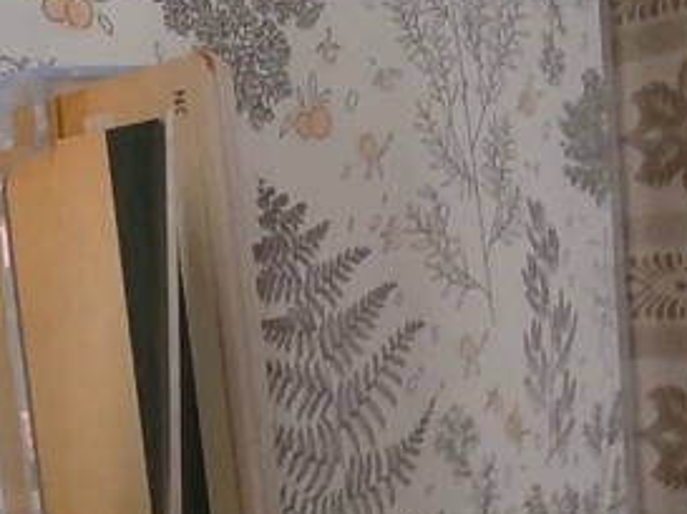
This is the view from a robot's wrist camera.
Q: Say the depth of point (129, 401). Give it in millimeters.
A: I'd estimate 172 millimeters.
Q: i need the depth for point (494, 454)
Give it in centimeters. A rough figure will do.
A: Depth: 40 centimeters.
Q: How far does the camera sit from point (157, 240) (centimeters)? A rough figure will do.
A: About 17 centimeters from the camera.
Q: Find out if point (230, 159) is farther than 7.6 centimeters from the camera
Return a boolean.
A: true
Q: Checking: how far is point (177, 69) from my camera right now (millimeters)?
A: Approximately 168 millimeters.
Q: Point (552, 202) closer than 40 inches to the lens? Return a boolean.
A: true
